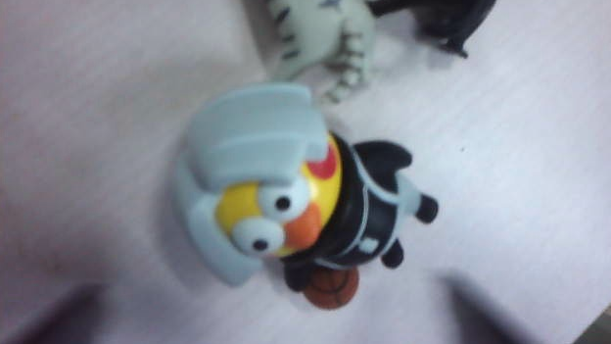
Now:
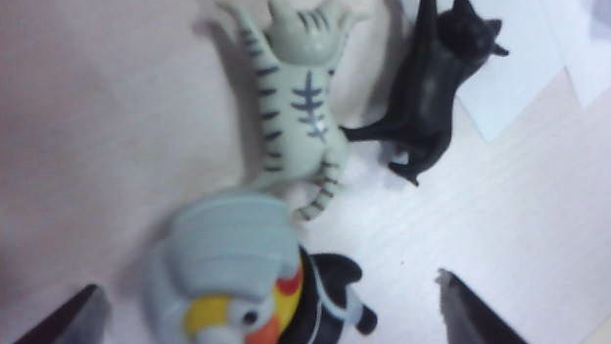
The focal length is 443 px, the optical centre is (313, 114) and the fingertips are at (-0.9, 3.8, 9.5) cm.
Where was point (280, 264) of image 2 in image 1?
[306, 143]
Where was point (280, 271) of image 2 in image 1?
[307, 151]
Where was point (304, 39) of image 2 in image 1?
out of view
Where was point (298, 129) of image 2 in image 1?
[307, 2]
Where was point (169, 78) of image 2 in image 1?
out of view
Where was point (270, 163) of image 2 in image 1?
[285, 49]
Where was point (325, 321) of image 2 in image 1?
[375, 206]
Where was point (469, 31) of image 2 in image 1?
out of view
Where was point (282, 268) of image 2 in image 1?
[309, 147]
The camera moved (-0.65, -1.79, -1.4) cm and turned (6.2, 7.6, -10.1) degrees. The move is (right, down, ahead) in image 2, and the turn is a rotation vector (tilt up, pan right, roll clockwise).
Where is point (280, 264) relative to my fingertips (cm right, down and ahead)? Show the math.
Match in image 1: (306, 143)
Lens distortion: small
With the camera's turn undone = (306, 143) rotated by (-6.2, -7.6, 10.1) degrees = (237, 185)
Shift in y = 185 - 264 = -79 px
Pixels from centre = 185 - 114 = 71 px
Depth = (focal length * move down - pixels from centre * move ahead) / shift = (443 * (-1.79) - 71 * (-1.4)) / (-79) = (-792.97 - (-99.4)) / (-79) = -693.57 / (-79) = 8.8 cm
Right of the camera = (x - centre x) * depth / focal length = (280 - 313) * 8.8 / 443 = -0.7 cm
Down from the camera = (y - centre y) * depth / focal length = (264 - 114) * 8.8 / 443 = 3.0 cm
From the fingertips = (right, down, depth) - fingertips = (-0.7, 3.0, 8.8) - (-0.9, 3.8, 9.5) = (0.2, -0.8, -0.7) cm
Between the fingers? maybe
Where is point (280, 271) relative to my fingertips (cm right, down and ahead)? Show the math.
Match in image 1: (307, 151)
Lens distortion: small
With the camera's turn undone = (307, 151) rotated by (-6.2, -7.6, 10.1) degrees = (237, 194)
Shift in y = 194 - 271 = -77 px
Pixels from centre = 194 - 114 = 80 px
Depth = (focal length * move down - pixels from centre * move ahead) / shift = (443 * (-1.79) - 80 * (-1.4)) / (-77) = (-792.97 - (-112)) / (-77) = -680.97 / (-77) = 8.8 cm
Right of the camera = (x - centre x) * depth / focal length = (280 - 313) * 8.8 / 443 = -0.7 cm
Down from the camera = (y - centre y) * depth / focal length = (271 - 114) * 8.8 / 443 = 3.1 cm
From the fingertips = (right, down, depth) - fingertips = (-0.7, 3.1, 8.8) - (-0.9, 3.8, 9.5) = (0.2, -0.7, -0.7) cm
Between the fingers? yes
